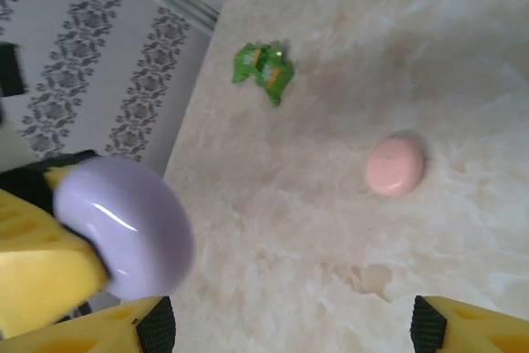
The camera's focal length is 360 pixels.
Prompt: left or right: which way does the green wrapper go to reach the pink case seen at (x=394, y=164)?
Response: right

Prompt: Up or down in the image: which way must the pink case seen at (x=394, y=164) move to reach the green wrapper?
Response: up

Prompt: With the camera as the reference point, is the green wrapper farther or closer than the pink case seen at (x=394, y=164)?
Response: farther

